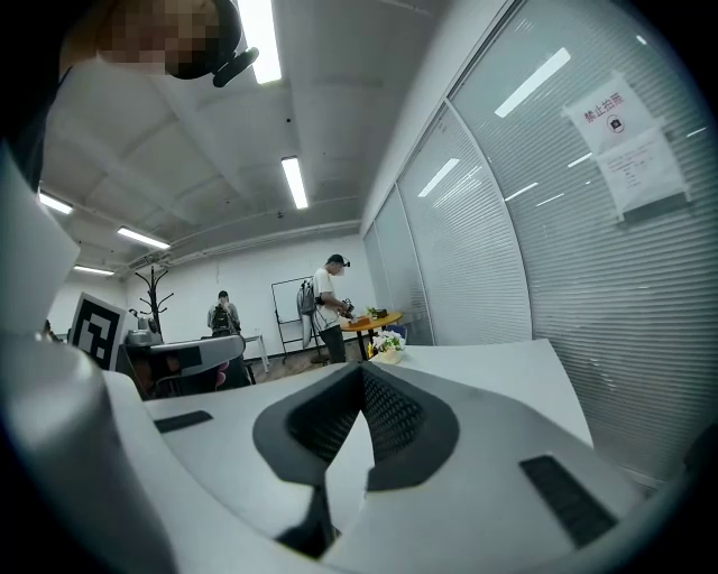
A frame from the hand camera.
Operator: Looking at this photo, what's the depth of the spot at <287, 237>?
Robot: 392.2 cm
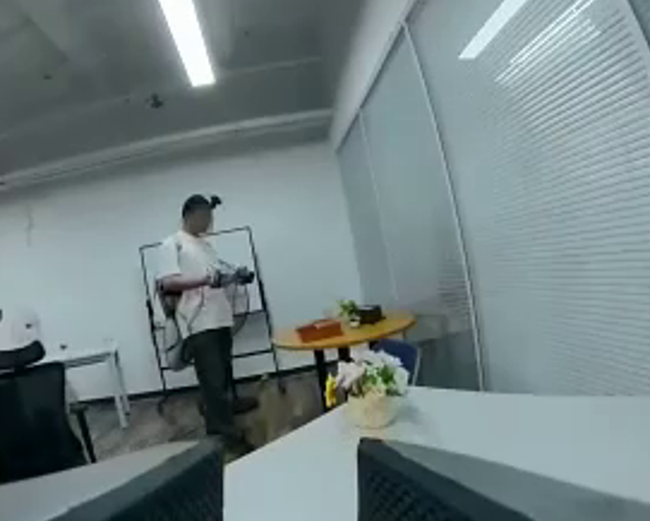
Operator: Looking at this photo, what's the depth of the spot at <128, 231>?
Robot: 400.7 cm
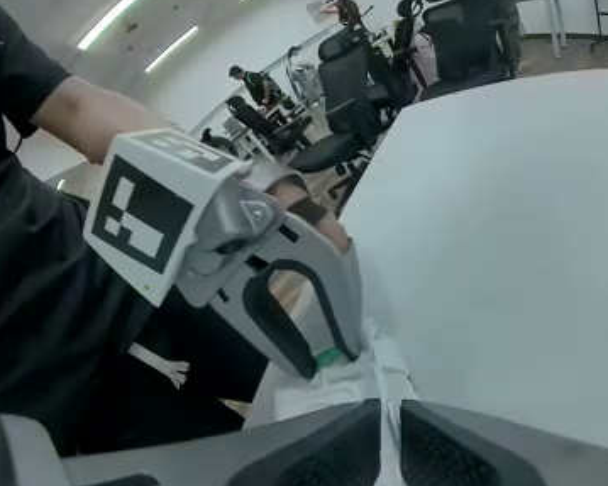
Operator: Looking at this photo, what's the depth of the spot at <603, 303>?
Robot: 9.1 cm
